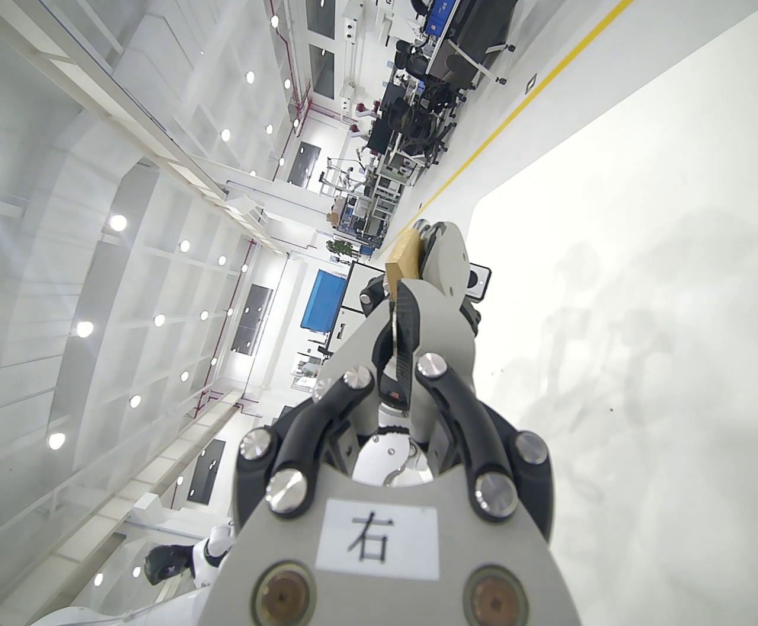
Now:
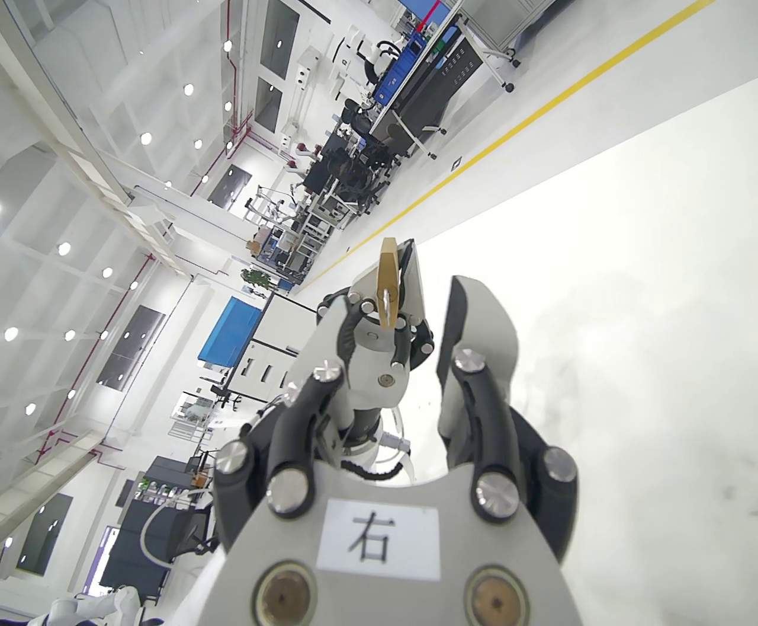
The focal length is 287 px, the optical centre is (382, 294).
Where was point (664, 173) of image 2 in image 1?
out of view
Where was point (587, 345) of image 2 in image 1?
[684, 300]
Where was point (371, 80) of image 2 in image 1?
[419, 12]
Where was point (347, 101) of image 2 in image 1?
[398, 43]
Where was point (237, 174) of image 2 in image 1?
[307, 150]
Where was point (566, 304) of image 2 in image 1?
[659, 249]
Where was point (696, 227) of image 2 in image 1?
out of view
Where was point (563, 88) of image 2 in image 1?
out of view
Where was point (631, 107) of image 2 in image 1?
out of view
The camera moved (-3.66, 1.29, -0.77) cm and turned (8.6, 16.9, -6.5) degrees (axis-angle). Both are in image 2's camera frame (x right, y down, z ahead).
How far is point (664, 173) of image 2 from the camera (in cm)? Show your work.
Same point in image 1: out of view, so can't triangulate
Depth by eye ≈ 25.9 cm
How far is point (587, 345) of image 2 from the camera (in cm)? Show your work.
Same point in image 1: (684, 300)
Lens distortion: too large to triangulate
Depth by eye ≈ 26.1 cm
